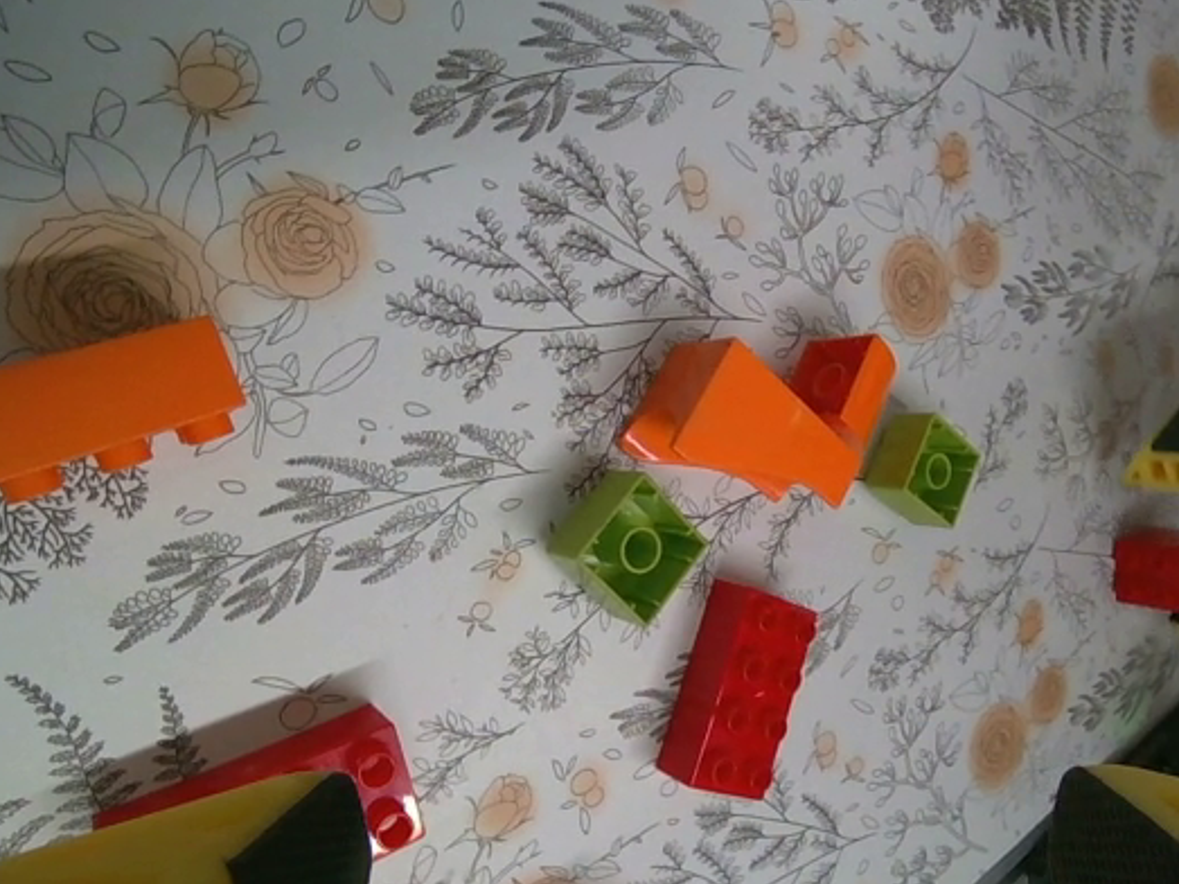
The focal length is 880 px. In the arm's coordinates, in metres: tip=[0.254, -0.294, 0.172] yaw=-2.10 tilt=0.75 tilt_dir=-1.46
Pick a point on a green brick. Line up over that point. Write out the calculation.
Green brick: at (632, 544)
Spot straight below the gripper: (332, 614)
Gap right in the image ≈ 0.078 m
Gap up in the image ≈ 0.014 m
Image right, in the arm's axes = (cos(yaw), sin(yaw)) = (cos(-2.10), sin(-2.10)) = (-0.505, -0.863)
Image up, in the arm's axes = (-sin(yaw), cos(yaw)) = (0.863, -0.505)
Move = gap right × image right + gap up × image up = 0.078 × (-0.505, -0.863) + 0.014 × (0.863, -0.505) = (-0.027, -0.074) m
Goal = tip + move = (0.254, -0.294) + (-0.027, -0.074) = (0.227, -0.368) m
Length of the move = √((-0.027)² + (-0.074)²) = 0.079 m
Lined up to begin with (within 0.02 m)? 0.079 ≥ 0.02, so no
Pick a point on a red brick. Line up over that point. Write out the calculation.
Red brick: at (740, 682)
Spot straight below the gripper: (332, 614)
Gap right in the image ≈ 0.115 m
Gap up in the image ≈ -0.031 m
Image right, in the arm's axes = (cos(yaw), sin(yaw)) = (cos(-2.10), sin(-2.10)) = (-0.505, -0.863)
Image up, in the arm's axes = (-sin(yaw), cos(yaw)) = (0.863, -0.505)
Move = gap right × image right + gap up × image up = 0.115 × (-0.505, -0.863) + (-0.031) × (0.863, -0.505) = (-0.085, -0.084) m
Goal = tip + move = (0.254, -0.294) + (-0.085, -0.084) = (0.169, -0.378) m
Length of the move = √((-0.085)² + (-0.084)²) = 0.120 m
Lined up to begin with (within 0.02 m)? 0.120 ≥ 0.02, so no
